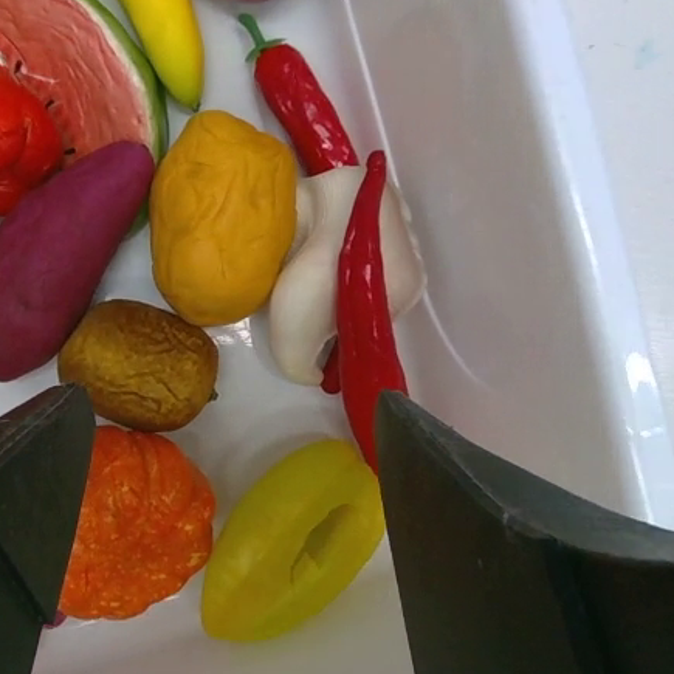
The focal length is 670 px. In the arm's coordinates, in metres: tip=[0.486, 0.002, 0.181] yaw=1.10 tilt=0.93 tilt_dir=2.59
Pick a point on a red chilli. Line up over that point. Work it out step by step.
Red chilli: pixel (364, 301)
Going straight down, the gripper lands at: (209, 375)
Error right in the image ≈ 0.060 m
Error up in the image ≈ 0.030 m
Image right, in the arm's axes = (cos(yaw), sin(yaw)) = (cos(1.10), sin(1.10)) = (0.454, 0.891)
Image up, in the arm's axes = (-sin(yaw), cos(yaw)) = (-0.891, 0.454)
Move = error right × image right + error up × image up = 0.060 × (0.454, 0.891) + 0.030 × (-0.891, 0.454) = (0.001, 0.067) m
Target = tip + move = (0.486, 0.002) + (0.001, 0.067) = (0.487, 0.069) m
Length of the move = √(0.001² + 0.067²) = 0.067 m
Lined up to begin with (within 0.02 m)? 0.067 ≥ 0.02, so no
